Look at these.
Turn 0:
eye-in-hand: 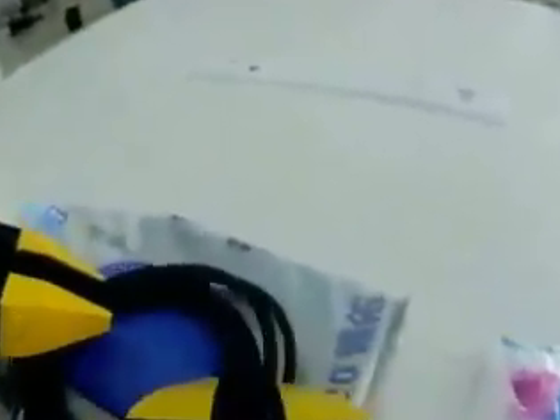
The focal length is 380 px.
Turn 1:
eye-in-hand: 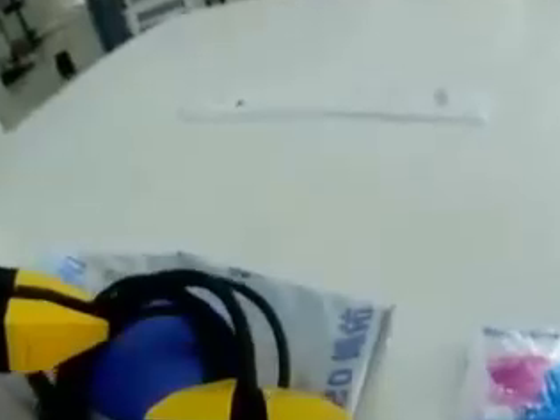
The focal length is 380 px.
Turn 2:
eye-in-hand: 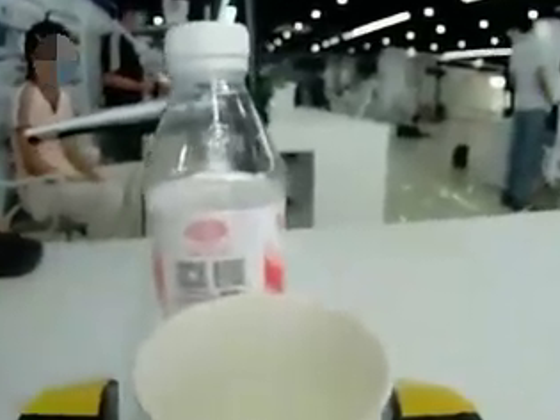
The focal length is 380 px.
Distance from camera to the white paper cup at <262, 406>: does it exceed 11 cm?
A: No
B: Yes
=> A
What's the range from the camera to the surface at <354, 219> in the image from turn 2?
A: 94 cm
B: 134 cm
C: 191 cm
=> C
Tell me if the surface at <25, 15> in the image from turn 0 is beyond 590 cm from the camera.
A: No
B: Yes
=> A
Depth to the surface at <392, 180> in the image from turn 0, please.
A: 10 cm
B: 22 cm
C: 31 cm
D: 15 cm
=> B
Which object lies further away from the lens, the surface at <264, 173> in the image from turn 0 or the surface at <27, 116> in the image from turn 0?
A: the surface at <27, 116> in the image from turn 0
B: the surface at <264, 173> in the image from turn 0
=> A
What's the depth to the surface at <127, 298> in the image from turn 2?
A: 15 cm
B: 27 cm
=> B
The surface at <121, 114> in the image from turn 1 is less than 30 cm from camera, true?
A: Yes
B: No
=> B
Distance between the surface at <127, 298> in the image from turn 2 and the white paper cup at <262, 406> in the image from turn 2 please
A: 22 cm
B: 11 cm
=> A
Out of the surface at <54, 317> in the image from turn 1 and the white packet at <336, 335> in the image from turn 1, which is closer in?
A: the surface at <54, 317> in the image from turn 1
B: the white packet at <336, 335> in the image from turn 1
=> A
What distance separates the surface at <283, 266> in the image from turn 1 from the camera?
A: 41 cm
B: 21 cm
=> B
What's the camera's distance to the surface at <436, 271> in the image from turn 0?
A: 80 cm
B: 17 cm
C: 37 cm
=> B
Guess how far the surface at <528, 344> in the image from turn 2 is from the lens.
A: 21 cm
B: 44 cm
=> A
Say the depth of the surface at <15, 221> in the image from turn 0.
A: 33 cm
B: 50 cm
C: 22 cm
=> C
